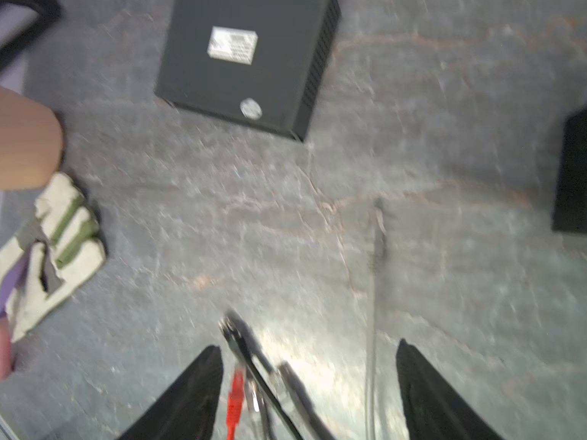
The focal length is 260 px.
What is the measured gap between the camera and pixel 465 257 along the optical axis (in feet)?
0.553

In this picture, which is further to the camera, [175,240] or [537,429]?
[175,240]

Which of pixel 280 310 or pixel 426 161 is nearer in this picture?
pixel 426 161

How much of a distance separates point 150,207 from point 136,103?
115 millimetres

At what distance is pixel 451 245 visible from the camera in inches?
6.77

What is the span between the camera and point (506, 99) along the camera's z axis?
0.517ft

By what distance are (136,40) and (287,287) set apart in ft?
1.040

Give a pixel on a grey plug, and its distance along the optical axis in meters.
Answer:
(377, 214), 0.192 meters

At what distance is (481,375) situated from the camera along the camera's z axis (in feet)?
0.544

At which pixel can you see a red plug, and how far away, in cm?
(235, 394), 23.1 cm

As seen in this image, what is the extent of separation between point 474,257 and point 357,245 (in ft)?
0.258

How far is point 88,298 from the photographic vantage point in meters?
0.344

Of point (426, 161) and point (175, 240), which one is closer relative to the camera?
point (426, 161)

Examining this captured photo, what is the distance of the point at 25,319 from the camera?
388mm

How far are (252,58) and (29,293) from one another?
0.419 meters

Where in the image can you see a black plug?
[232,329]

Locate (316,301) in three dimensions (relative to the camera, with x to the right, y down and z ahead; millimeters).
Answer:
(19, 62, 212)

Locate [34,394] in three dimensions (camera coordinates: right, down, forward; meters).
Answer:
(-0.368, 0.233, 0.397)

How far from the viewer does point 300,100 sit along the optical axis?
0.644ft

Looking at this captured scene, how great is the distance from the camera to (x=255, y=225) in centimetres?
23.6
